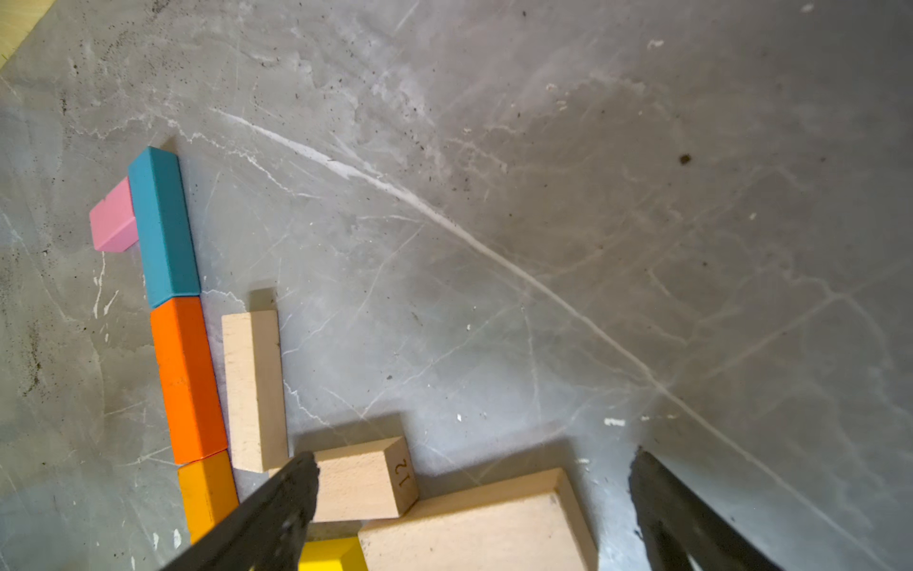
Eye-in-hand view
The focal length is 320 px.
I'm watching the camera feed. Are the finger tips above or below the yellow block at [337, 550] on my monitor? above
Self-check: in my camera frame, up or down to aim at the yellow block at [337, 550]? down
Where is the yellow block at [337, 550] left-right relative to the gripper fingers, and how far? 6.0 cm to the left
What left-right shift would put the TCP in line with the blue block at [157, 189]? 19.5 cm to the left
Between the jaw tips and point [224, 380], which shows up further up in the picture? point [224, 380]
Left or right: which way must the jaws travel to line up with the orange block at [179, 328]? left
